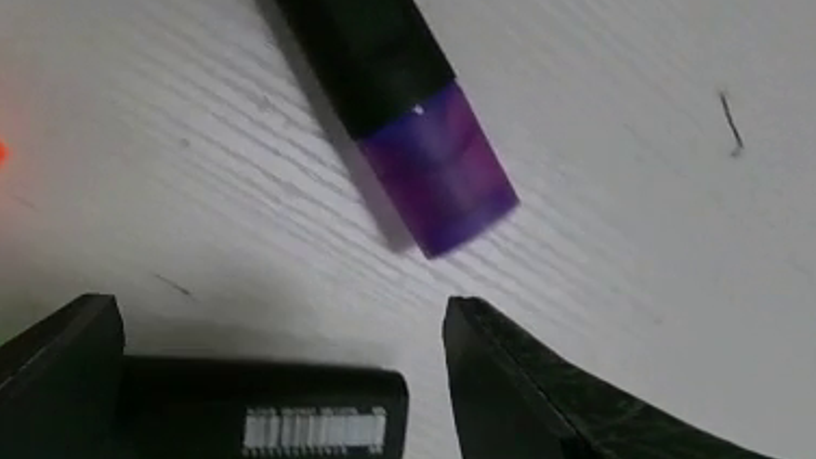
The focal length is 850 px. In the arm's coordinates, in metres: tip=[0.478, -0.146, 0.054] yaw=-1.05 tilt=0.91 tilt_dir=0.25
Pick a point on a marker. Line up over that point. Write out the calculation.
Marker: at (373, 50)
Where the gripper would land: (228, 289)
Gap right in the image: about 0.027 m
Gap up in the image: about 0.051 m
Image right, in the arm's axes = (cos(yaw), sin(yaw)) = (cos(-1.05), sin(-1.05)) = (0.498, -0.867)
Image up, in the arm's axes = (-sin(yaw), cos(yaw)) = (0.867, 0.498)
Move = gap right * image right + gap up * image up = 0.027 * (0.498, -0.867) + 0.051 * (0.867, 0.498) = (0.058, 0.002) m
New position = tip + move = (0.478, -0.146) + (0.058, 0.002) = (0.536, -0.144) m
Length of the move = sqrt(0.058^2 + 0.002^2) = 0.058 m
Lined up already (within 0.02 m)? 0.058 >= 0.02, so no
